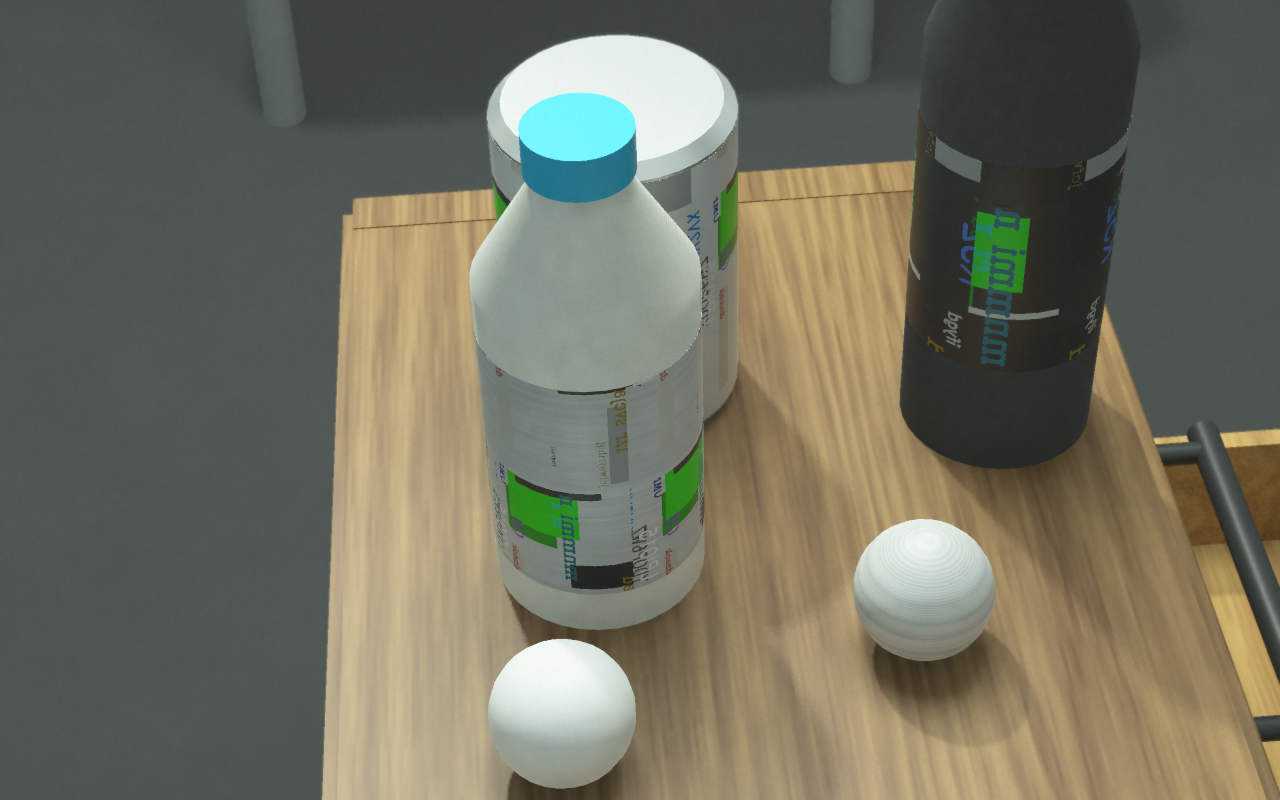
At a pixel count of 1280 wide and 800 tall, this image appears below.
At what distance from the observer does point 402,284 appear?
77.7 cm

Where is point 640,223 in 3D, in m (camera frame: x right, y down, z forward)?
(0.000, -0.046, 0.584)

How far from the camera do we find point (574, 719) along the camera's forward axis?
1.929ft

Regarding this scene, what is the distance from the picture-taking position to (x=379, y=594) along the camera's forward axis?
0.669 meters

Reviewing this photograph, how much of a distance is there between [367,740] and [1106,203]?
25.8 cm

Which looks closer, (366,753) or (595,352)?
(595,352)

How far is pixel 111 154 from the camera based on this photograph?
1.478 metres

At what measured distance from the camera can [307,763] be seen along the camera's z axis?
1098 millimetres

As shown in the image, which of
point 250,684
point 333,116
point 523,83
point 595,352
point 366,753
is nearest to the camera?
point 595,352

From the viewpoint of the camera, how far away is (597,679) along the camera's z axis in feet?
1.948

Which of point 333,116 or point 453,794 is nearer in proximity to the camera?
point 453,794

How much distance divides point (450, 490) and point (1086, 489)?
19.6 centimetres

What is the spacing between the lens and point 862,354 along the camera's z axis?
743 mm

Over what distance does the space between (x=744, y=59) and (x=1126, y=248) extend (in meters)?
0.311

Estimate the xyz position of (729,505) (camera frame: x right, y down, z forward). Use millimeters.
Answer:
(27, 32, 692)

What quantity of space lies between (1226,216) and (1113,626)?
2.621ft

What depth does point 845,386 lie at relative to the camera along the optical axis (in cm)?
73.1
